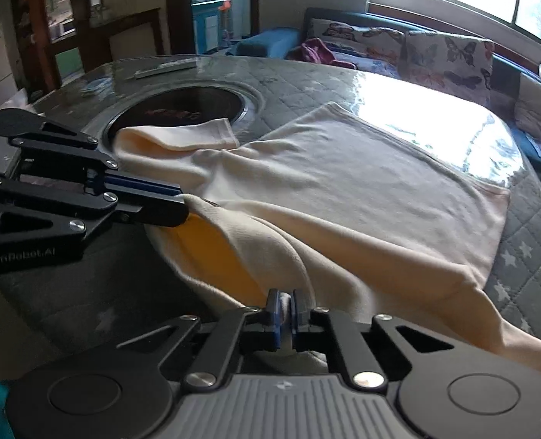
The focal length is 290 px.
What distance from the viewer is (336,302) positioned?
16.3 cm

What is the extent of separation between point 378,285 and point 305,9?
86.10 inches

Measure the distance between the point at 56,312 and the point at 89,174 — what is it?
0.471ft

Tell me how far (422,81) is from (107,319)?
195.2cm

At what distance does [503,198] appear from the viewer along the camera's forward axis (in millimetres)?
266

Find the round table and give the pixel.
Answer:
[533,261]

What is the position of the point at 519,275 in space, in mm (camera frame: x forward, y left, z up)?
(207, -256, -57)

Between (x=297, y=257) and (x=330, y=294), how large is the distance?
3.1 cm

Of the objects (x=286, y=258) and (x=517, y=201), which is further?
(x=517, y=201)

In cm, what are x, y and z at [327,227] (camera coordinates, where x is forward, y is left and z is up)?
(21.3, -4.3, -0.6)

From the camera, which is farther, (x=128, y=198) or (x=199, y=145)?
(x=199, y=145)

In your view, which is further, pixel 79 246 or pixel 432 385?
pixel 79 246

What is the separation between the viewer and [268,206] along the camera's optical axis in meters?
0.23

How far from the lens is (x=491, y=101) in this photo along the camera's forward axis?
142.1 cm

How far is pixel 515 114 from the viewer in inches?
52.72

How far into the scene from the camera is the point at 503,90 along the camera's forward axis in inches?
53.23

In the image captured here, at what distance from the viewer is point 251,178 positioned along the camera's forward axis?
0.29 m

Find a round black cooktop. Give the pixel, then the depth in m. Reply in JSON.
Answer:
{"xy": [180, 110], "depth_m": 0.442}

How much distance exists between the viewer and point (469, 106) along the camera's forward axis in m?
0.51
